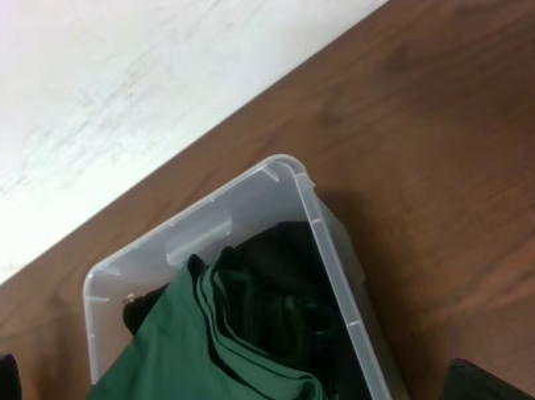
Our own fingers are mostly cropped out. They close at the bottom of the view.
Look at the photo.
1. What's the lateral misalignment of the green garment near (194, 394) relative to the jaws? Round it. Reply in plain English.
Roughly 0.03 m left.
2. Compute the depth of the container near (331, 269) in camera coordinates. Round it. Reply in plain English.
It's 0.31 m away.
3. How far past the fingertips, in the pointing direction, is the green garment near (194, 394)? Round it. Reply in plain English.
About 0.19 m along the axis.
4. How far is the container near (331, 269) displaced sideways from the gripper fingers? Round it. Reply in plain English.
Approximately 0.07 m right.
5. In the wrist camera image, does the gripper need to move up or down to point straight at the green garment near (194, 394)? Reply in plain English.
Down from the camera's view.
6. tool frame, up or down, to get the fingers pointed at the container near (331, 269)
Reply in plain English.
Shift down.
